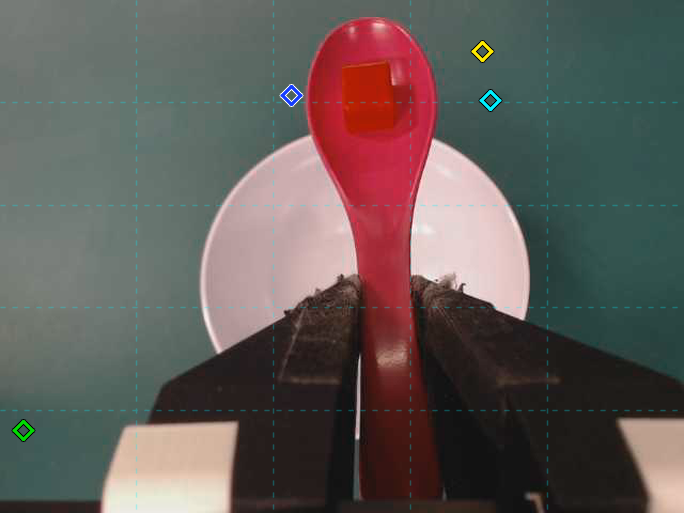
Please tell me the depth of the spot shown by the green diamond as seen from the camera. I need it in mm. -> I'd estimate 377 mm.
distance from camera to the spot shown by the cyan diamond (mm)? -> The depth is 419 mm.
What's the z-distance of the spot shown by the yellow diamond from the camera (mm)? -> Around 431 mm.
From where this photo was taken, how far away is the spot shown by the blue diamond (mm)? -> It's roughly 432 mm from the lens.
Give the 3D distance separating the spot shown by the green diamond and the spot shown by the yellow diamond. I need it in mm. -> roughly 347 mm
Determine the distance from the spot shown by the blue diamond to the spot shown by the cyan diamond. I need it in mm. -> Estimated: 122 mm.
